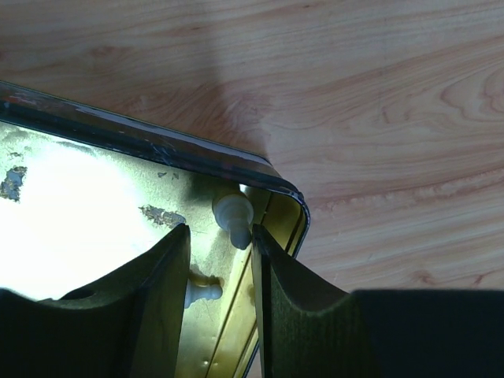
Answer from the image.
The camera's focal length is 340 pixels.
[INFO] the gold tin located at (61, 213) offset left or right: 3.1 inches to the left.
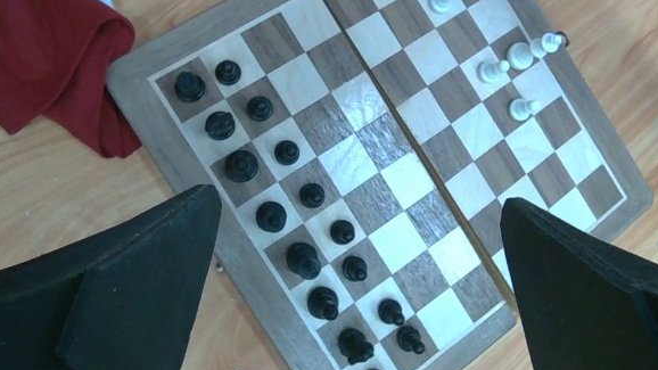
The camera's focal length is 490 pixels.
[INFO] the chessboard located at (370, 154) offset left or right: 0.2 inches to the right.
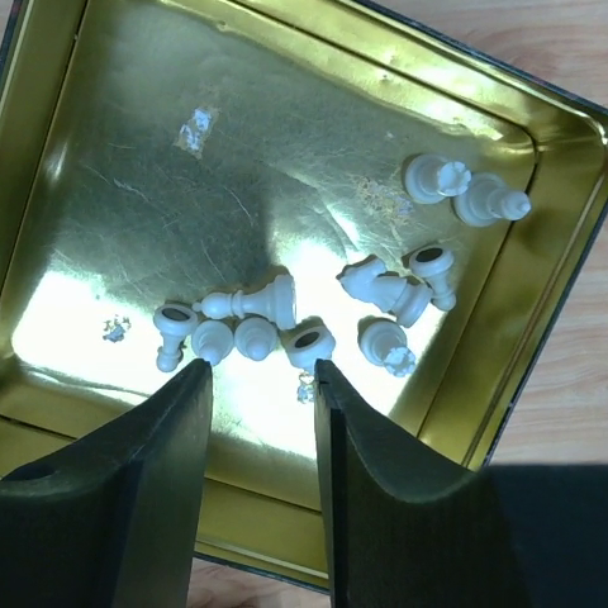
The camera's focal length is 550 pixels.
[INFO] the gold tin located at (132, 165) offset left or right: 1.9 inches to the left.
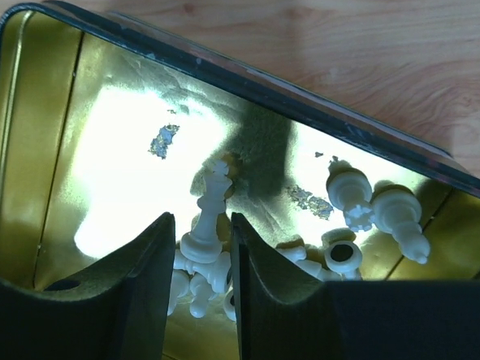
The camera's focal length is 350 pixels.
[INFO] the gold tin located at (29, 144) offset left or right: 2.7 inches to the left.
